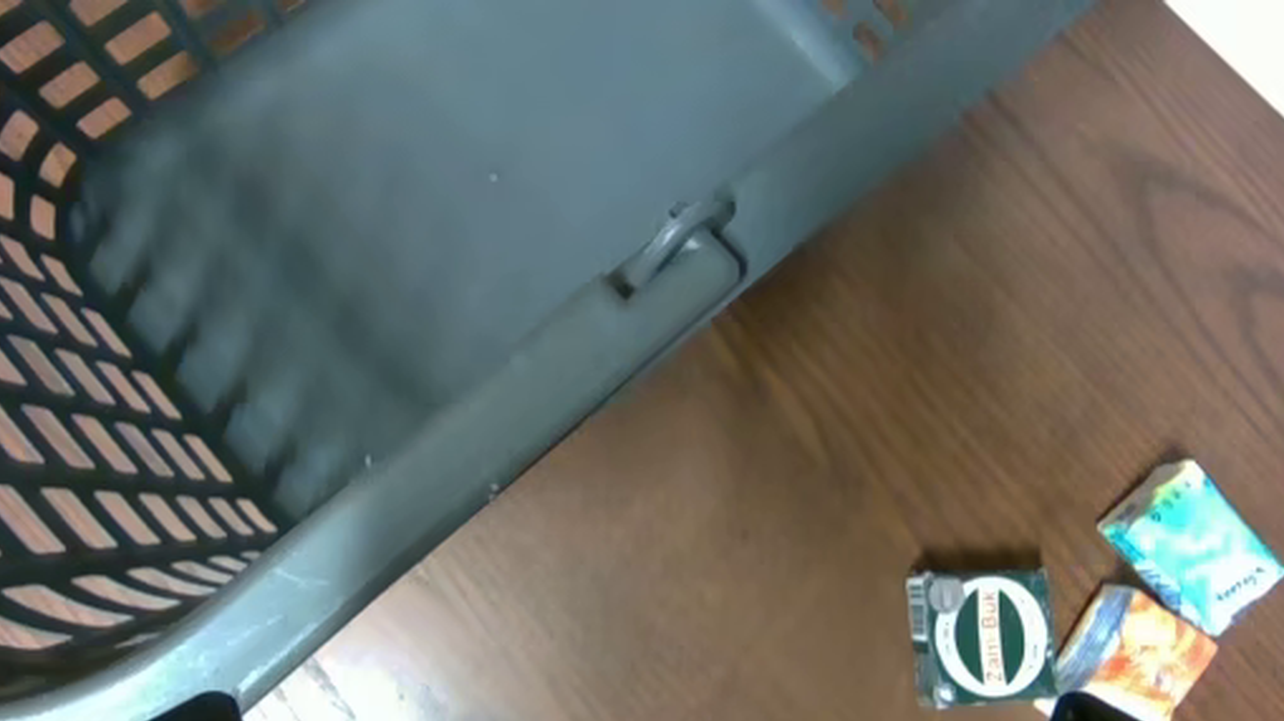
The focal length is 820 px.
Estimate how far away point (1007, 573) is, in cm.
39.1
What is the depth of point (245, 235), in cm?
39.5
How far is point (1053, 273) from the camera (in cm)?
44.3
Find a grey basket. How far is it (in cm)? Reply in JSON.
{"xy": [240, 293], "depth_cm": 39.0}
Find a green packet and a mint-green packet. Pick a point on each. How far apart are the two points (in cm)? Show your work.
Green packet: at (980, 613), depth ≈ 38.5 cm
Mint-green packet: at (1176, 530), depth ≈ 39.2 cm
Difference across the image ≈ 10.6 cm
Depth difference = 39.2 - 38.5 = 0.7 cm
Distance = √(difference across the image² + depth difference²) = √(10.6² + 0.7²) = 10.6 cm
